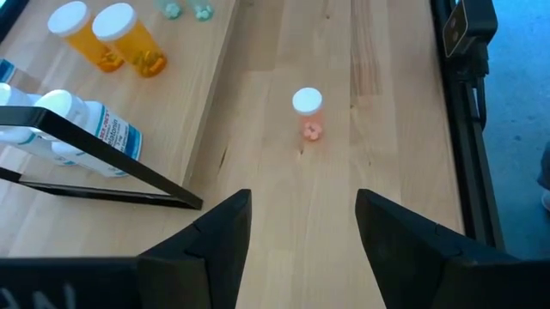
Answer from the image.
I need to move sideways to line up with the small pink bottle at (307, 112), and the move is 0.6 inches right.
The forward offset of the small pink bottle at (307, 112) from the gripper's fingertips along the tool axis is 5.8 inches.
In the gripper frame, the vertical correction needed to align with the small pink bottle at (307, 112) is 0.4 inches up.
